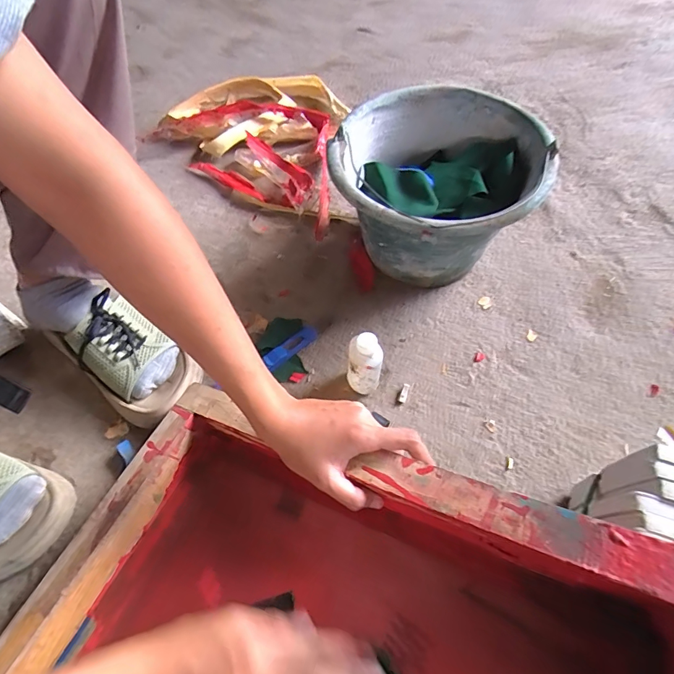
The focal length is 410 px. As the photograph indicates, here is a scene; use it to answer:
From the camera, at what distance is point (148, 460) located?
39.6 cm

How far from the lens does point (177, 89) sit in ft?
2.83

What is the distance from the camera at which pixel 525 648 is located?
0.25 m

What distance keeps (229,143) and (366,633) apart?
700 mm

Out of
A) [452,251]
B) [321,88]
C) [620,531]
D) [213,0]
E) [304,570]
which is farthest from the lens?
[213,0]

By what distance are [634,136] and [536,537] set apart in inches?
30.02

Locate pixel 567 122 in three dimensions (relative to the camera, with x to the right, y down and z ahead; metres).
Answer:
(0.417, -0.388, 0.738)

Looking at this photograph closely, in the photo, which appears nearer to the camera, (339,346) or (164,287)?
(164,287)

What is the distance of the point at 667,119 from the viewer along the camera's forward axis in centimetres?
72.8

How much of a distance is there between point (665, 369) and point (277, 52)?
0.96 meters

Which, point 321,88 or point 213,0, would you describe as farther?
point 213,0

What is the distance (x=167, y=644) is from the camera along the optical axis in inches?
10.66

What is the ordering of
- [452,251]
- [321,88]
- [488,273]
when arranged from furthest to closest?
[321,88]
[488,273]
[452,251]

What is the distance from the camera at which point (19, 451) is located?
0.43 meters

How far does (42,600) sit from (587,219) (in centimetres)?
78.0

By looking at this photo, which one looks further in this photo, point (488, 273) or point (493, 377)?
point (488, 273)

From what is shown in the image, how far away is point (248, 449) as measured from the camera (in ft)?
1.38

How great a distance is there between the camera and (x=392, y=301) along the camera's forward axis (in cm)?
53.9

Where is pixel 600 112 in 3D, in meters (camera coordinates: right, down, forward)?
(0.479, -0.408, 0.742)

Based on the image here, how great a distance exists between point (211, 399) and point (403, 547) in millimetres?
232

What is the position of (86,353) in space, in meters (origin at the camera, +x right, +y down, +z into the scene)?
(-0.265, 0.017, 0.432)

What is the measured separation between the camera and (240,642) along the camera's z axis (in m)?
0.27

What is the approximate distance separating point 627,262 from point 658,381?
18.0 cm
